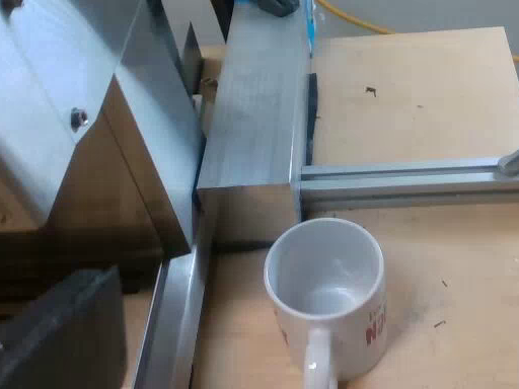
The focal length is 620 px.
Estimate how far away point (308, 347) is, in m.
0.382
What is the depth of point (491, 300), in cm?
48.0
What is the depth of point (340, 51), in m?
0.713
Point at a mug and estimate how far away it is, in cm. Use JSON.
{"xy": [326, 276], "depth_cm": 46.6}
